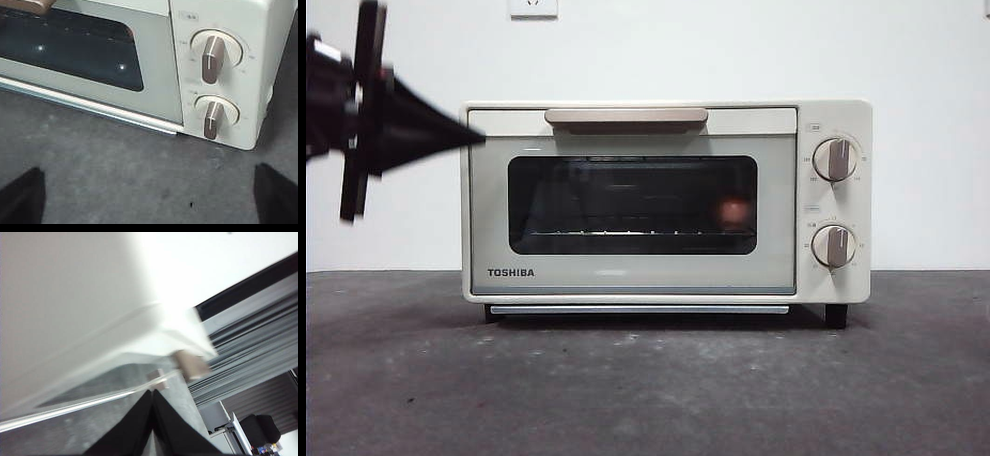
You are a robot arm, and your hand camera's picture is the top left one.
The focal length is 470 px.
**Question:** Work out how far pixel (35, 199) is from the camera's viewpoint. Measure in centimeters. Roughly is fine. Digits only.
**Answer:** 12

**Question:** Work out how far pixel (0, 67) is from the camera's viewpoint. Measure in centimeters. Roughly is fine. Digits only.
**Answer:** 47

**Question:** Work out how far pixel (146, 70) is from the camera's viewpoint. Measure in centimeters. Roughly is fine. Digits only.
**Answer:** 38

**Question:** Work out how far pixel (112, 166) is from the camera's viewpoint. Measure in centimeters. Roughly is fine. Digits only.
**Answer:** 45

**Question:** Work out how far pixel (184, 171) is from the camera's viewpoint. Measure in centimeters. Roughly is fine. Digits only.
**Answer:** 44

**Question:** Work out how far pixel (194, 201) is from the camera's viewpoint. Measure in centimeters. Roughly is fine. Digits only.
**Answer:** 42

